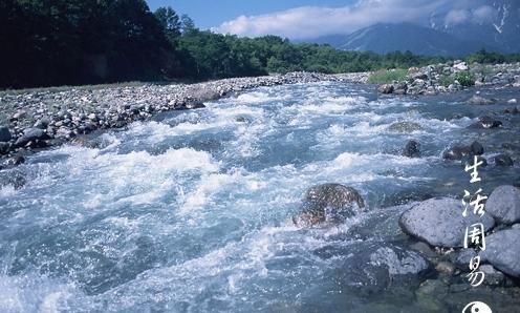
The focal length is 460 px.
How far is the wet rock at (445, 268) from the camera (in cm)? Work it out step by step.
Endpoints: (435, 265), (454, 269)
True span ≈ 27.2 cm
Span in the image = sqrt((454 - 435)^2 + (269 - 265)^2) = 19 px
Depth = focal length * true span / span in the image = 460 * 27.2 / 19 = 658.5 cm
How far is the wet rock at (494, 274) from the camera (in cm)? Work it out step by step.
Endpoints: (480, 265), (504, 282)
True span ≈ 38.1 cm
Span in the image = sqrt((504 - 480)^2 + (282 - 265)^2) = 29 px
Depth = focal length * true span / span in the image = 460 * 38.1 / 29 = 604.3 cm
